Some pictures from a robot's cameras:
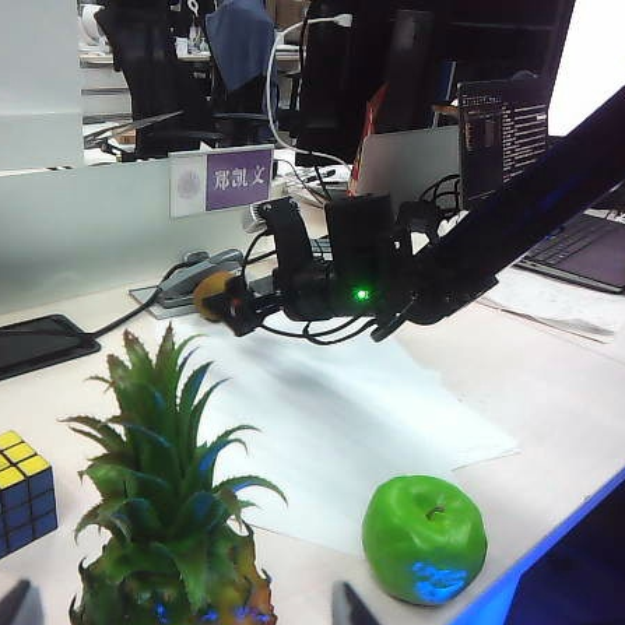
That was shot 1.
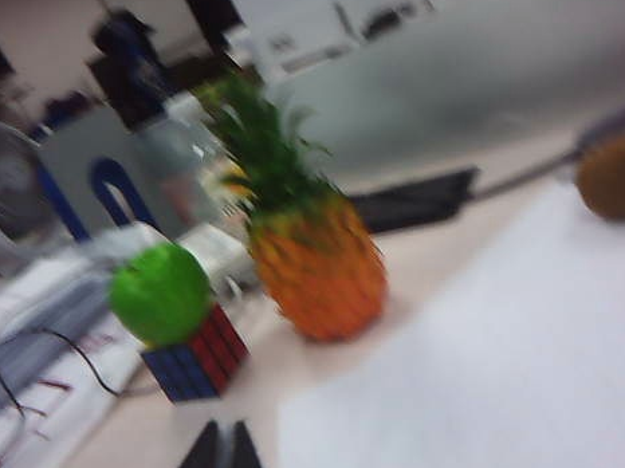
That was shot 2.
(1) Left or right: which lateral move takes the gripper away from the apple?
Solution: right
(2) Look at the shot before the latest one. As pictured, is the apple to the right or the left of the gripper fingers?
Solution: right
